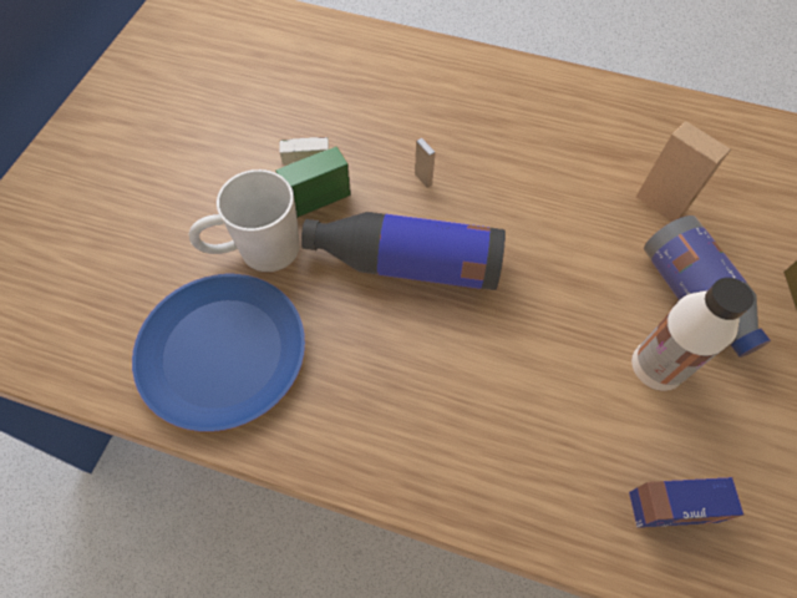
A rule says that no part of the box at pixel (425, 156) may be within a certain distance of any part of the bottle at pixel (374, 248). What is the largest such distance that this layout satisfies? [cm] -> 7.0
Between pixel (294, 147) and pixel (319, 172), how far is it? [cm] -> 7.8
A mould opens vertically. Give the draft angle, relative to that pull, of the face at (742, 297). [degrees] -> 90
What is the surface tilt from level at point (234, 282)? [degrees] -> 28
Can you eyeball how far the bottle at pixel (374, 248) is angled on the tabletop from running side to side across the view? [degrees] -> 9
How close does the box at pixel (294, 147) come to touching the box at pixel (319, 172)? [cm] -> 2.7
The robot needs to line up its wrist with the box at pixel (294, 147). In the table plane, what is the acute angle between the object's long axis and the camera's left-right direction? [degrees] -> 6
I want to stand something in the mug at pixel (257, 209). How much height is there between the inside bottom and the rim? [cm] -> 7.8
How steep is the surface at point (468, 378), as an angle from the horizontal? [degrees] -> 0
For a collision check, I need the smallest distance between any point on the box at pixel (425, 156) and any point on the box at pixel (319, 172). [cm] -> 7.6
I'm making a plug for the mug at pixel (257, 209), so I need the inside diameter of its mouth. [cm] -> 6.6
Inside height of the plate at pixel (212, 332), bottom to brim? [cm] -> 1.1
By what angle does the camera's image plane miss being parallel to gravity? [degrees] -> 62
